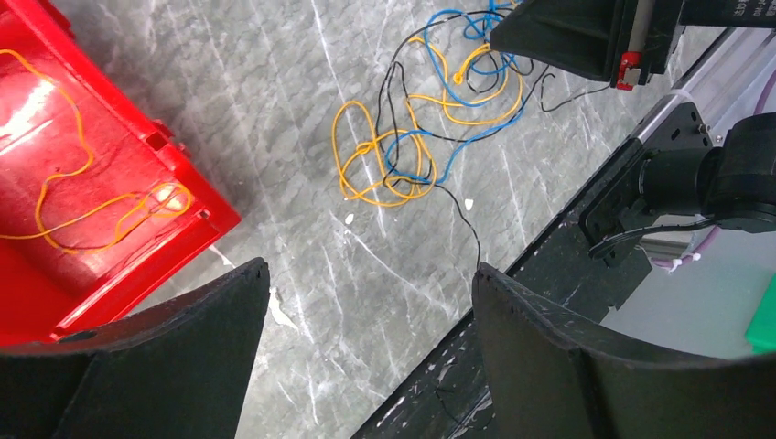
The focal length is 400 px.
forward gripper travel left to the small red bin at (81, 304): 15 millimetres.
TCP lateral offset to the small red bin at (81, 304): Left 156 millimetres.
